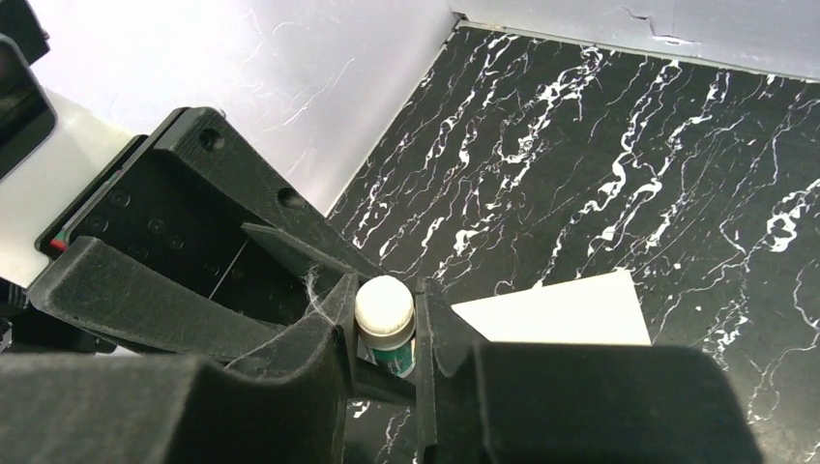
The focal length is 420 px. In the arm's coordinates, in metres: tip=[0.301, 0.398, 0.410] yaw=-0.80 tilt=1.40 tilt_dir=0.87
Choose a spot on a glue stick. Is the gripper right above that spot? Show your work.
Glue stick: pixel (385, 321)
Where the gripper would land: (576, 402)
Gap right in the picture ≈ 0.012 m (measured in the arm's xy plane; from this camera angle, the point appears left of the landing spot)
Gap up in the picture ≈ -0.021 m (measured in the arm's xy plane; from this camera angle, the point appears above the landing spot)
Picture right, in the arm's axes = (cos(yaw), sin(yaw)) = (cos(-0.80), sin(-0.80)) = (0.697, -0.717)
Picture up, in the arm's axes = (-sin(yaw), cos(yaw)) = (0.717, 0.697)
Move = gap right × picture right + gap up × picture up = 0.012 × (0.697, -0.717) + (-0.021) × (0.717, 0.697) = (-0.007, -0.023) m
New position = tip + move = (0.301, 0.398) + (-0.007, -0.023) = (0.294, 0.375) m
Distance to move = √((-0.007)² + (-0.023)²) = 0.024 m
Lined up (within 0.02 m)? 0.024 ≥ 0.02, so no
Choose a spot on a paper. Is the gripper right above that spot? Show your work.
Paper: pixel (585, 309)
Where the gripper would land: (576, 402)
Gap right in the picture ≈ 0.028 m
Gap up in the picture ≈ 0.098 m
Picture right, in the arm's axes = (cos(yaw), sin(yaw)) = (cos(-0.80), sin(-0.80)) = (0.697, -0.717)
Picture up, in the arm's axes = (-sin(yaw), cos(yaw)) = (0.717, 0.697)
Move = gap right × picture right + gap up × picture up = 0.028 × (0.697, -0.717) + 0.098 × (0.717, 0.697) = (0.090, 0.048) m
New position = tip + move = (0.301, 0.398) + (0.090, 0.048) = (0.391, 0.446) m
Distance to move = √(0.090² + 0.048²) = 0.102 m
Lined up (within 0.02 m)? 0.102 ≥ 0.02, so no
